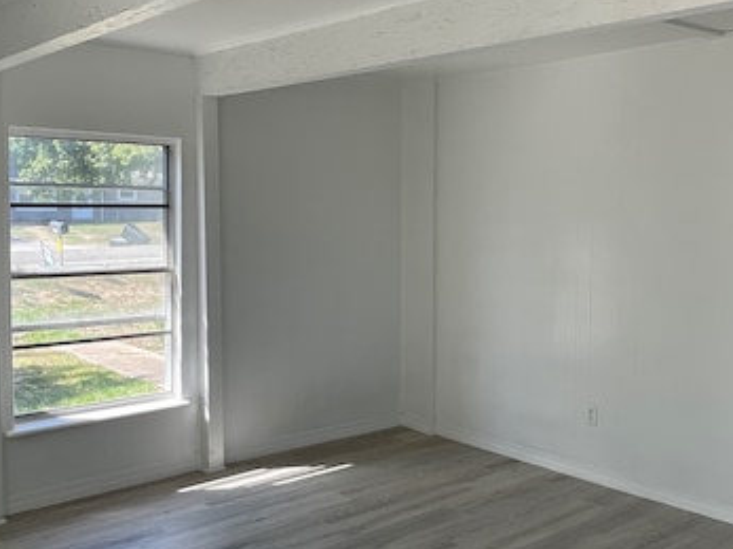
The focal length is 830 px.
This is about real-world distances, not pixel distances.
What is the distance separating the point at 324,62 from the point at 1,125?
170 centimetres

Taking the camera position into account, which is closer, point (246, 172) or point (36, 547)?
point (36, 547)

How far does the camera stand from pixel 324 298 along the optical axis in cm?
579

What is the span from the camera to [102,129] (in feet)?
15.7

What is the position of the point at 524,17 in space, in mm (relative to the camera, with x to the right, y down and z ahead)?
(605, -979, 3114)

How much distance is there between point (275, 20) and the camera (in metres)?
4.11

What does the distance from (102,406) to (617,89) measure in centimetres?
347

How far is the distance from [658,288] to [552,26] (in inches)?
79.1

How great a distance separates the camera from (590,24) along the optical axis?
291cm

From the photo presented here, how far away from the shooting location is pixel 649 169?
4.50 metres

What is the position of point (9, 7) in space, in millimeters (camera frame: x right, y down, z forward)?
(-1554, -1176, 3838)

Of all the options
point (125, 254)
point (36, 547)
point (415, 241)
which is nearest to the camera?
point (36, 547)

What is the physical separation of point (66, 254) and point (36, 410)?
0.87 metres

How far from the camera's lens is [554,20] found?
301cm

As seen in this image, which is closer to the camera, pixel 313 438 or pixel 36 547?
pixel 36 547

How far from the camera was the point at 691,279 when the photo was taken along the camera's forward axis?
4.33m

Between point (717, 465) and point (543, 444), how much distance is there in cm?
123

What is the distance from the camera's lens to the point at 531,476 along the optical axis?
507 centimetres

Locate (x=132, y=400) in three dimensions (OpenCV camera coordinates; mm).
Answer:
(-1369, 741, 5134)

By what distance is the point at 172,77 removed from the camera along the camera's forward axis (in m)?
5.01

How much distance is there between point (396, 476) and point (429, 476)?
0.67 ft

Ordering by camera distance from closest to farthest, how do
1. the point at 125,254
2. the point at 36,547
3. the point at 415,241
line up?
1. the point at 36,547
2. the point at 125,254
3. the point at 415,241

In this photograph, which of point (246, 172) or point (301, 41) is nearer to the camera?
point (301, 41)
